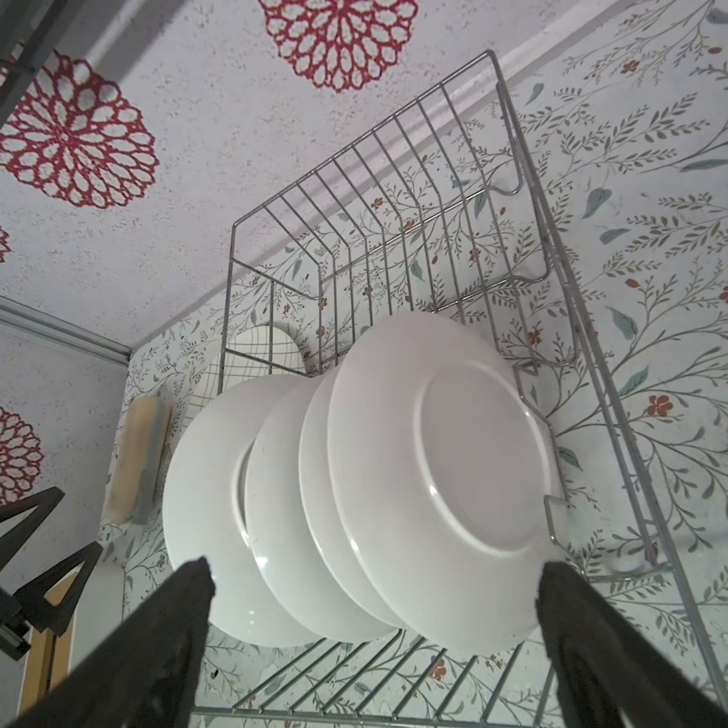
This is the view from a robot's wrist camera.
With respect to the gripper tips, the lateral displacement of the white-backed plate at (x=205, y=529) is 0.12 m to the left.
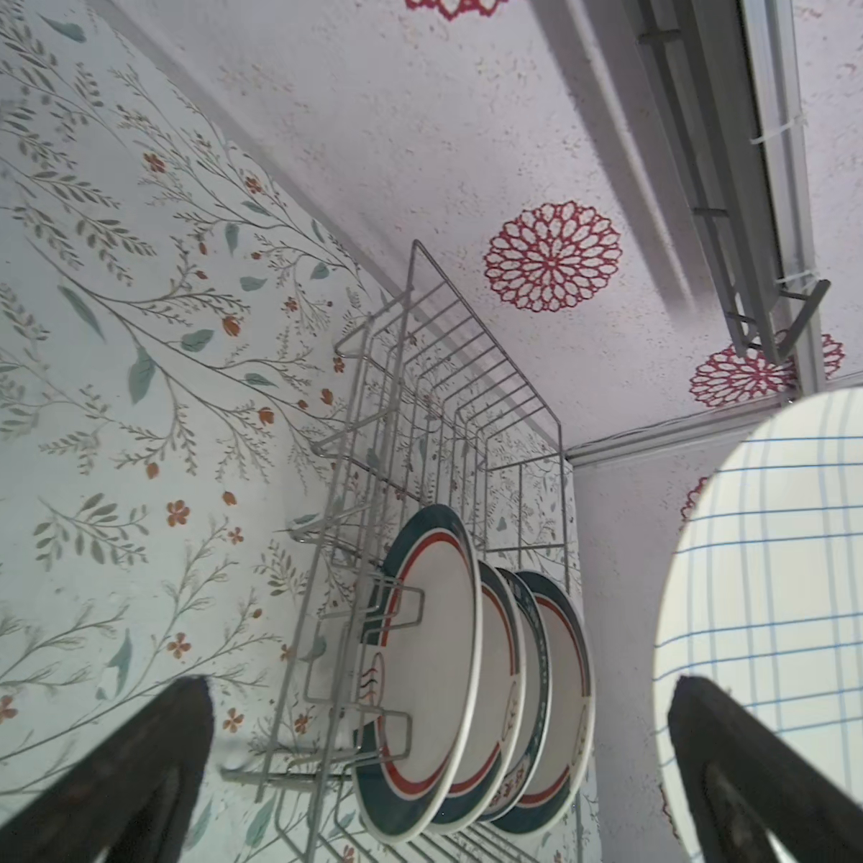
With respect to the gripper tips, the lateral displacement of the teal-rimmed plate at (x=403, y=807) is 0.02 m to the left.
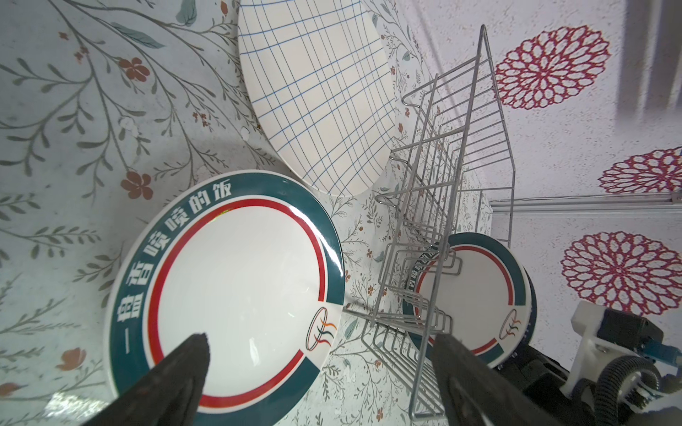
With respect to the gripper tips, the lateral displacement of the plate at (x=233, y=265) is 0.07 m to the left.
